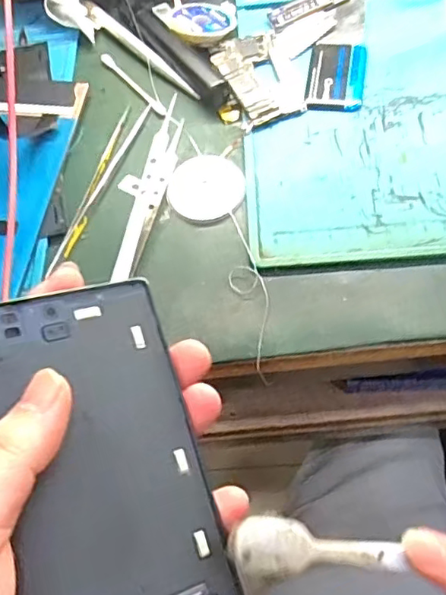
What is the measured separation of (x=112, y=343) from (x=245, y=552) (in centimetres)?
8.4

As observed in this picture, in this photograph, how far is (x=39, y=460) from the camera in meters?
0.171

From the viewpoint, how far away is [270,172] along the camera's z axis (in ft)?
1.098

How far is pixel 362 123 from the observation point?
0.345m

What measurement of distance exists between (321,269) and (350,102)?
11.7cm

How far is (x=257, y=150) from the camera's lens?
0.343m

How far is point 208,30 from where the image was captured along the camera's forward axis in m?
0.379

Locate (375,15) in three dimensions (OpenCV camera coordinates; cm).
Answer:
(10.0, -18.5, 38.0)

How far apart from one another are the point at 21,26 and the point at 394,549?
405mm

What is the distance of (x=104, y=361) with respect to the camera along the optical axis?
0.206 meters

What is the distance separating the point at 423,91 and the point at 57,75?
0.236 meters

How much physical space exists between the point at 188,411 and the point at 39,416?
0.187ft

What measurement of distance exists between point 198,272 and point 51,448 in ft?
0.509

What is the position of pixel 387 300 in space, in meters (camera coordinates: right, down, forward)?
(0.082, 0.002, 0.289)

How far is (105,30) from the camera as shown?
15.94 inches

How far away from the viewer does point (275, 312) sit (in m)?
0.296

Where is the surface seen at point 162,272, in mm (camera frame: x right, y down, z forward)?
(-33, -14, 316)

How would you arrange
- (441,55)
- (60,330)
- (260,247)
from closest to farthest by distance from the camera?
(60,330), (260,247), (441,55)

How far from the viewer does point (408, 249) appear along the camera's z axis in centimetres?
30.2

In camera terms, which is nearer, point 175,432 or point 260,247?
point 175,432

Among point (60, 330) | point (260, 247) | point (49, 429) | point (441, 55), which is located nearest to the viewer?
point (49, 429)

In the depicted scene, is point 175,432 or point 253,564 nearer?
point 253,564

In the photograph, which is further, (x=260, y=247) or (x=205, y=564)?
(x=260, y=247)
